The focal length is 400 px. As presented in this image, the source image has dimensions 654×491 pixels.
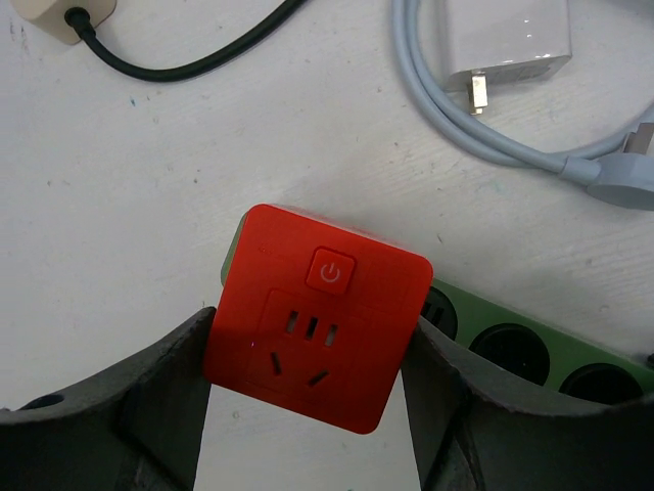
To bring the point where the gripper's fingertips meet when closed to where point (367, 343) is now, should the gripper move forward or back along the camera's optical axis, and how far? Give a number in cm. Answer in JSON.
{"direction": "back", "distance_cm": 3.1}

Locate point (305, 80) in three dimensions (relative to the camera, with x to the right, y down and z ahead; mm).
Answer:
(-16, -95, 223)

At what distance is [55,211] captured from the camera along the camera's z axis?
0.832 feet

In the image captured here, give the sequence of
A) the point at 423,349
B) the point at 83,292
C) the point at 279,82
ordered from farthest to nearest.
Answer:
the point at 83,292 > the point at 279,82 > the point at 423,349

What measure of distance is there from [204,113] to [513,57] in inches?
6.58

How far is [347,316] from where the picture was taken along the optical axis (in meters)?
0.117

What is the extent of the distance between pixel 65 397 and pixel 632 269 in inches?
9.50

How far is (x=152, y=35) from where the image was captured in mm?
236

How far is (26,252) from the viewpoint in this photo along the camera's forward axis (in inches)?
10.19

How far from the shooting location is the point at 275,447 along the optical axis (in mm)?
238

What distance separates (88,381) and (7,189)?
9.68 inches

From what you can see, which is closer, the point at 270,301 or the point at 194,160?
the point at 270,301

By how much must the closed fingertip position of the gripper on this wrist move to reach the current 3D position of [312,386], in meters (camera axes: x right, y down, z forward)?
(0.002, 0.016, -0.030)

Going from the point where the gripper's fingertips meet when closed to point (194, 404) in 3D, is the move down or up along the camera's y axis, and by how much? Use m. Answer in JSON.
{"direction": "down", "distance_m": 0.019}

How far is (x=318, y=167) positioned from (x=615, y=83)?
158 mm

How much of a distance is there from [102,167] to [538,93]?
255 mm

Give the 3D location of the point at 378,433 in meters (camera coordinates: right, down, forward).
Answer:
(0.026, 0.106, 0.228)

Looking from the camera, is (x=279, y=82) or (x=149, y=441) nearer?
(x=149, y=441)

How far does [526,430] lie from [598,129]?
0.204 m

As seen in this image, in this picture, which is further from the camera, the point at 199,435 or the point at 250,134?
the point at 250,134

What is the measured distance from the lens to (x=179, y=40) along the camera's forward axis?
234 millimetres

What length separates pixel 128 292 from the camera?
0.815ft

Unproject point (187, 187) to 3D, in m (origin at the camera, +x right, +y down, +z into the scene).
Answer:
(-0.088, -0.037, 0.238)

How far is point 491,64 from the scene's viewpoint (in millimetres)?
183

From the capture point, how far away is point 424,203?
217 mm

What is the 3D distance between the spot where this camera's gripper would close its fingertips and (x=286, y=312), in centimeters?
3.1

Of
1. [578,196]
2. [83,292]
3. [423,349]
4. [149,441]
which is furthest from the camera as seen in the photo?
[83,292]
